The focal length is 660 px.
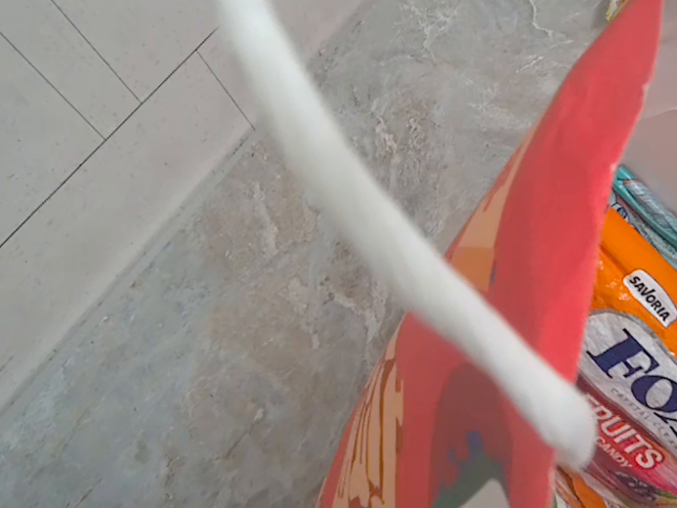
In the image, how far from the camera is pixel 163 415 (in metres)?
0.477

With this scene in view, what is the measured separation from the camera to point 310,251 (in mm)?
499

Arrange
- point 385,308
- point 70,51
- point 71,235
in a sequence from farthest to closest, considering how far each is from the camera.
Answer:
point 71,235 > point 70,51 > point 385,308

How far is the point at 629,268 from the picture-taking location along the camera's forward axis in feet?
0.738

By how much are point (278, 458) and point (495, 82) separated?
0.995ft

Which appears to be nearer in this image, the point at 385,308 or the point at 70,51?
the point at 385,308

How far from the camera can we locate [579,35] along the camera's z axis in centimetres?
50.2

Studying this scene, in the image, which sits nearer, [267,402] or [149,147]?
[267,402]

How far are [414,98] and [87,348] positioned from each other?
298 millimetres

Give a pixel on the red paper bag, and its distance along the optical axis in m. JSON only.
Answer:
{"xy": [502, 298], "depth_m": 0.087}

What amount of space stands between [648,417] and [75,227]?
1.534 feet

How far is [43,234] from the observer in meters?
0.562

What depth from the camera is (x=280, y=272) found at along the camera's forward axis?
50.1 centimetres

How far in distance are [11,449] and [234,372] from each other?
16.0 cm

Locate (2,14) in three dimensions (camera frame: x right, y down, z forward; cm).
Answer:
(-21.2, -15.1, 48.8)

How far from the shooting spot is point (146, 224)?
58.9 centimetres

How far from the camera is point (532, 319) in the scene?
0.256 ft

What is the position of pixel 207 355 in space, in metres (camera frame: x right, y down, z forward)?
(-0.082, 0.063, 0.488)
